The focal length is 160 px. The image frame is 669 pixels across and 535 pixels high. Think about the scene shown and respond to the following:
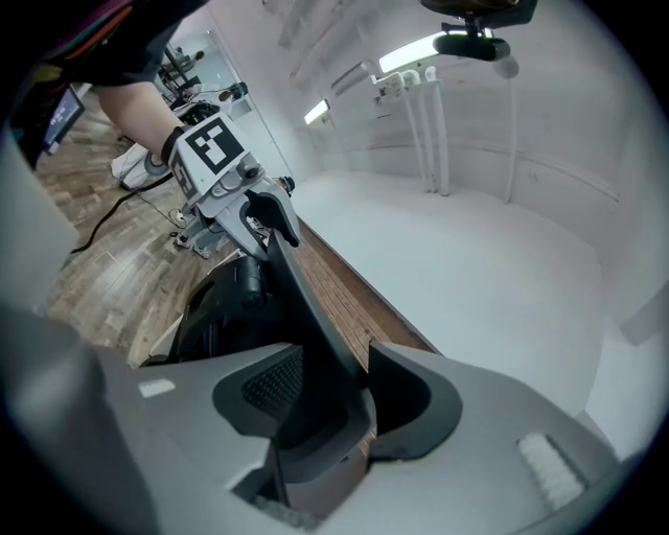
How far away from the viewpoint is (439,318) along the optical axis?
794 mm

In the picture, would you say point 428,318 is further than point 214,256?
No

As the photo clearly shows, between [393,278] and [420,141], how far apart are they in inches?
57.27

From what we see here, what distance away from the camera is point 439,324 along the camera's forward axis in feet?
2.531

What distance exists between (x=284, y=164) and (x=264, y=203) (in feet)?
15.454

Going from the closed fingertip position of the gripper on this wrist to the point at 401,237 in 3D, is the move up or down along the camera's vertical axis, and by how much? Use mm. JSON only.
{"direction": "up", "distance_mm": 302}

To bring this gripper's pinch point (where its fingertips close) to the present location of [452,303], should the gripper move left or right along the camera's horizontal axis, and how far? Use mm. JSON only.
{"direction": "right", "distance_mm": 688}

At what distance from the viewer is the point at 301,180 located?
422.3cm

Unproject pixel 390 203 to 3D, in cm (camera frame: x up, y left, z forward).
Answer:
(74.5, -62.6, 174.6)

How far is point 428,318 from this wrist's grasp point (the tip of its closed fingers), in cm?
92.9

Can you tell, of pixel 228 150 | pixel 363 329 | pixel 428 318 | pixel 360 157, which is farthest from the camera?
pixel 360 157

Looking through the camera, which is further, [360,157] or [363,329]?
[360,157]

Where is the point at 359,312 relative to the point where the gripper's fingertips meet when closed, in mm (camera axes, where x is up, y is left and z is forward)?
(-290, -165, 1016)

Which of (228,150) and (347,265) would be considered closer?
(228,150)

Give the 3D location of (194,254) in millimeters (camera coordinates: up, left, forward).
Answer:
(145, 1770, 1570)

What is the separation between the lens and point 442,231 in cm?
116.5

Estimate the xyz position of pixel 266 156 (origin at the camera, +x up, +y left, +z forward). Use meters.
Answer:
(2.922, 1.896, 3.494)

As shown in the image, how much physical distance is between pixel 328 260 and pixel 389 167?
1881mm

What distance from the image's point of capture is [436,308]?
834 mm

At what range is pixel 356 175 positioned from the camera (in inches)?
113.82

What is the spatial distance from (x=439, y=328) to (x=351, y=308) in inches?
24.28

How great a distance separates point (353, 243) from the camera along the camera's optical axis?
60.30 inches

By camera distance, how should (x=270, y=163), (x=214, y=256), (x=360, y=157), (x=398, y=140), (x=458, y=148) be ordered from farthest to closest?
(x=270, y=163), (x=360, y=157), (x=214, y=256), (x=398, y=140), (x=458, y=148)

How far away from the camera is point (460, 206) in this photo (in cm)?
125.0

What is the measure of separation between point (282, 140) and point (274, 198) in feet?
15.843

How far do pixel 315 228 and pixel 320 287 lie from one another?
96.2 cm

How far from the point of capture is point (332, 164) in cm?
371.5
